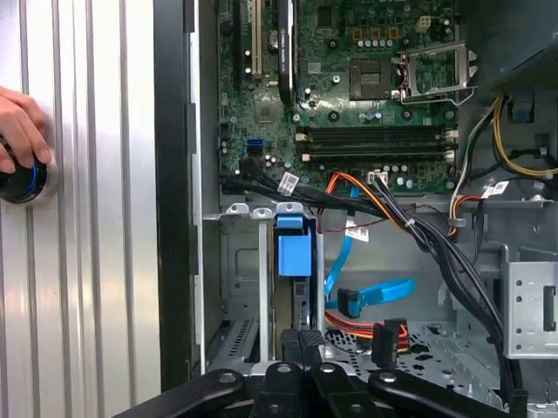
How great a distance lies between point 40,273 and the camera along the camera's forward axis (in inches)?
15.87

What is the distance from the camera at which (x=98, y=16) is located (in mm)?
394

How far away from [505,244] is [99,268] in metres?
0.408

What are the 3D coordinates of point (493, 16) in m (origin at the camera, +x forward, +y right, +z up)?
(0.297, 0.187, 0.170)

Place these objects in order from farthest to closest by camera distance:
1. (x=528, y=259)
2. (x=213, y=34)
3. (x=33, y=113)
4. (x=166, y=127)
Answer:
(x=33, y=113)
(x=213, y=34)
(x=528, y=259)
(x=166, y=127)

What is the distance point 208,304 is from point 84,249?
0.623 ft

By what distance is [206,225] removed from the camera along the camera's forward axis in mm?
233

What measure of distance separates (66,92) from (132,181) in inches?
5.17

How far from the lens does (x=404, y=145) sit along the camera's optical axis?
1.143 ft

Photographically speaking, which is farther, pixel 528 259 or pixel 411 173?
pixel 411 173

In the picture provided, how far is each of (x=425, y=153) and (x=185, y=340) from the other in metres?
0.276

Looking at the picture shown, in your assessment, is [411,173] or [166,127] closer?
[166,127]

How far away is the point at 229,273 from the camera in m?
0.384

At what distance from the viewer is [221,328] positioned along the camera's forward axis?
369mm

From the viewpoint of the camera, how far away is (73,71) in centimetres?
39.7

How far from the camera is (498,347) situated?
239mm

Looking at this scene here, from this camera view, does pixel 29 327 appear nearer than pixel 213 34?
No

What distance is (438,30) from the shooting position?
349mm

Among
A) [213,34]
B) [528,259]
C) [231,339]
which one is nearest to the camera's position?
[528,259]

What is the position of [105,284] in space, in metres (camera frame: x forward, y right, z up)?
(0.399, -0.198, -0.083)

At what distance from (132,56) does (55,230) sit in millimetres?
221

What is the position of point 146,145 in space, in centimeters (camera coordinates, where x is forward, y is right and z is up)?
(39.3, -14.8, 7.7)

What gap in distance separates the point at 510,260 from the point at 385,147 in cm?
15.0
